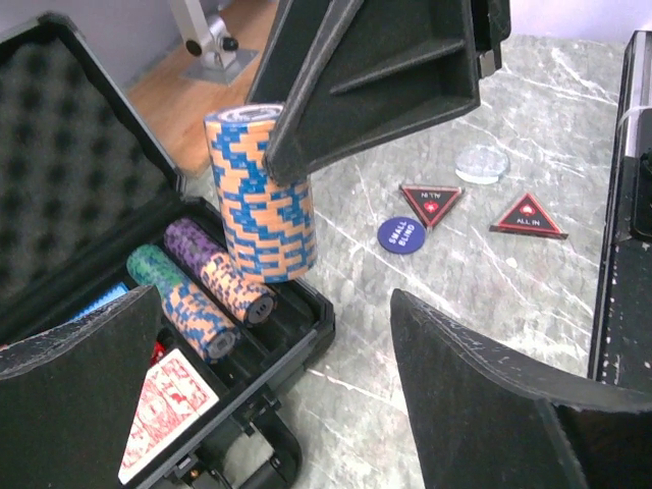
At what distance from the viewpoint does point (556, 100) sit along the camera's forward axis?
579 millimetres

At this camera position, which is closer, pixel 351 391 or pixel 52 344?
pixel 52 344

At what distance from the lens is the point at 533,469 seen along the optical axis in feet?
0.21

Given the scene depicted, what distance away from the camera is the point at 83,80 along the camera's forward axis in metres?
0.43

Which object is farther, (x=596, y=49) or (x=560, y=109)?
(x=596, y=49)

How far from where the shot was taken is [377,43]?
0.15 metres

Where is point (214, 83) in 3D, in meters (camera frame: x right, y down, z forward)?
(-0.171, -0.247, 0.660)

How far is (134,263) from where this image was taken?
16.41 inches

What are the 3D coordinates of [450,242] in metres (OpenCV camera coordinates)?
(0.125, -0.001, 0.454)

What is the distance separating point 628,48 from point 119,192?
69.1 cm

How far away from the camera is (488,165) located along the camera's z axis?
0.51m

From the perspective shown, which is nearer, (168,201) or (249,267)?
(249,267)

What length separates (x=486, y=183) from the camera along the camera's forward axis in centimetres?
49.9

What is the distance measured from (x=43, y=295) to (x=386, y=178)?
1.240 ft

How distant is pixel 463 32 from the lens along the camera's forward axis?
0.15m

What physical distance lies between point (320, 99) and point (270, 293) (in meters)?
0.26

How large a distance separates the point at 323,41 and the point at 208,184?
1.376 feet

